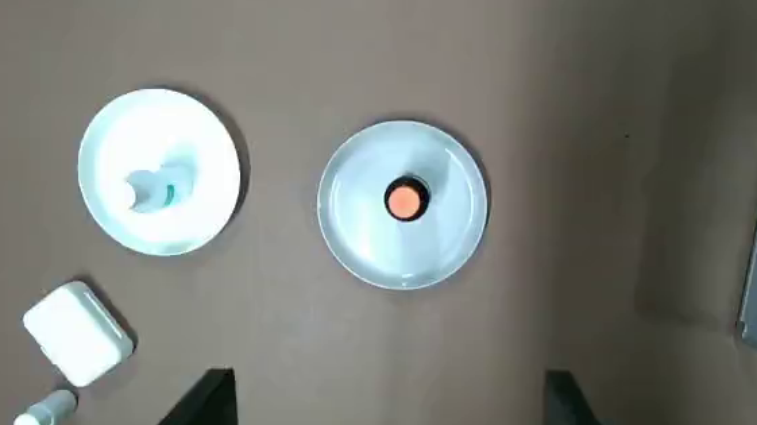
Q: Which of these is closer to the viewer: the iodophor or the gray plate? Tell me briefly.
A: The iodophor is closer.
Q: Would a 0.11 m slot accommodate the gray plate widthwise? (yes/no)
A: No.
